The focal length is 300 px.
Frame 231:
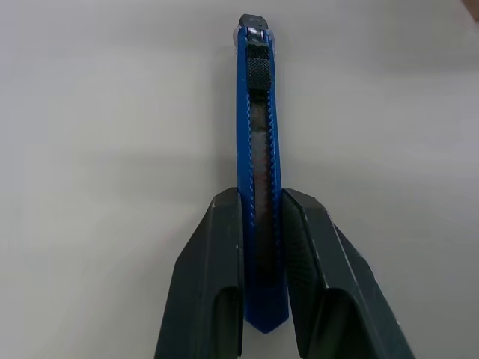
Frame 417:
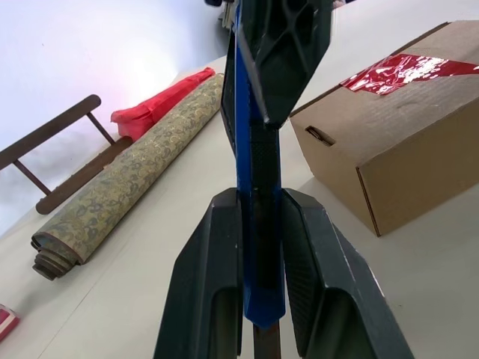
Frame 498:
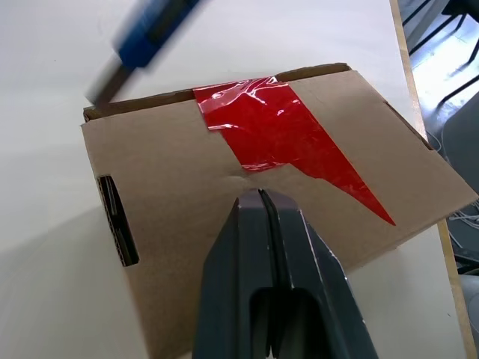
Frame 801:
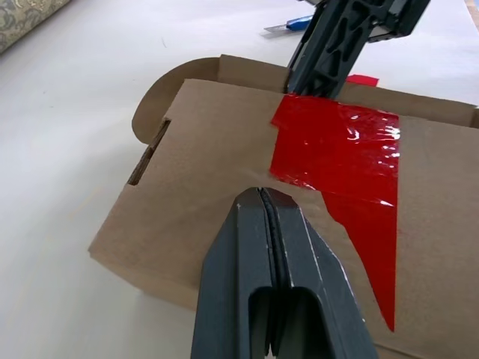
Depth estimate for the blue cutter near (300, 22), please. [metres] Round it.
0.26 meters
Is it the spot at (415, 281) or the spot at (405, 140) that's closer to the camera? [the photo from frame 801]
the spot at (415, 281)
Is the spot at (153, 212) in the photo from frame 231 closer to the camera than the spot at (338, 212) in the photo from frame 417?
yep
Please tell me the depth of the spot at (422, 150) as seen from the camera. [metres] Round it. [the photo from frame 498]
0.14 meters
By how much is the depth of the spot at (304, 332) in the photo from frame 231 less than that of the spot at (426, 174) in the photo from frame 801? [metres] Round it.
0.04 meters
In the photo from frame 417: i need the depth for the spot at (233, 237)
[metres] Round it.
0.07 meters
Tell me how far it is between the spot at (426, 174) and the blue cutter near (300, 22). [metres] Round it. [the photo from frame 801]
0.21 meters
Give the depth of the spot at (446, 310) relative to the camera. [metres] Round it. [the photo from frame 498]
0.15 meters
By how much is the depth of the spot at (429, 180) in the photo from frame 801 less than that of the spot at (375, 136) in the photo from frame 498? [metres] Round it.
0.04 meters
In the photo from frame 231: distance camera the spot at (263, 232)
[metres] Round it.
0.09 meters
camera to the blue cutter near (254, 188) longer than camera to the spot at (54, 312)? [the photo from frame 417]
nope
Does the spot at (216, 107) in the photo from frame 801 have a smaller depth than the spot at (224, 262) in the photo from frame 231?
nope
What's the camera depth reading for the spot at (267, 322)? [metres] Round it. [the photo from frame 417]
0.09 meters
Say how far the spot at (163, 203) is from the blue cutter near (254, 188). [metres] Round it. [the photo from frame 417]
0.28 meters
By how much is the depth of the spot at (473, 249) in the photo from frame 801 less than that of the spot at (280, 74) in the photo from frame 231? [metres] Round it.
0.03 meters
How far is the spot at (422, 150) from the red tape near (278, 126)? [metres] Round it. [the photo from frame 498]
0.08 meters
